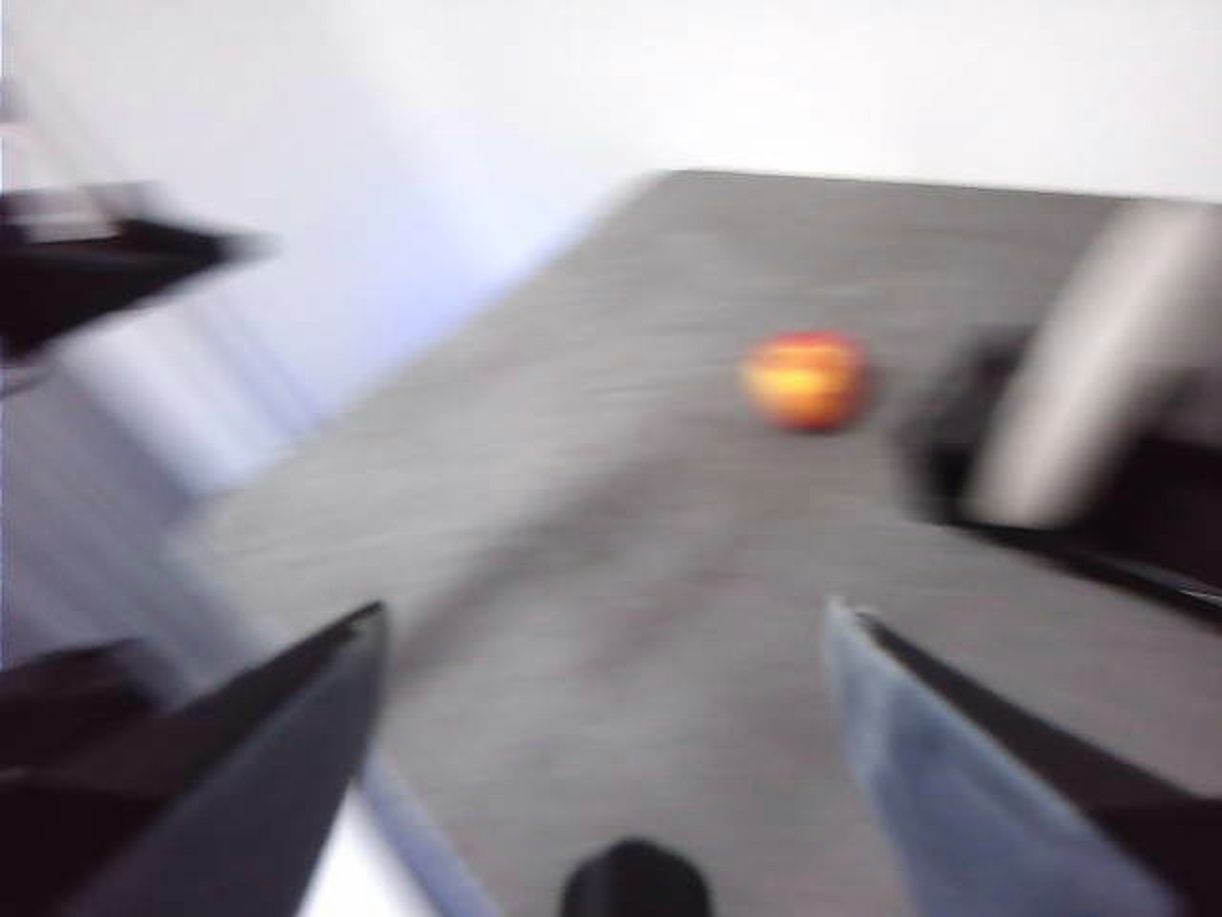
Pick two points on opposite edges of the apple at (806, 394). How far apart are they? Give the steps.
Actual size ≈ 7.5 cm
Edge pixels: (806, 331), (806, 432)
Size in pixels = 432 - 331 = 101 px
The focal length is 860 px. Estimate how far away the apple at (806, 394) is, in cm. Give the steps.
Distance from the camera = focal length · actual size / size in pixels = 860 · 7.5 / 101 = 63.9 cm
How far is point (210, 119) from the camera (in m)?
1.260
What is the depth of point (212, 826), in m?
0.082
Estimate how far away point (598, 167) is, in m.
1.235
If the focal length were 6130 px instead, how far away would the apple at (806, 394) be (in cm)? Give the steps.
Distance from the camera = focal length · actual size / size in pixels = 6130 · 7.5 / 101 = 455.2 cm
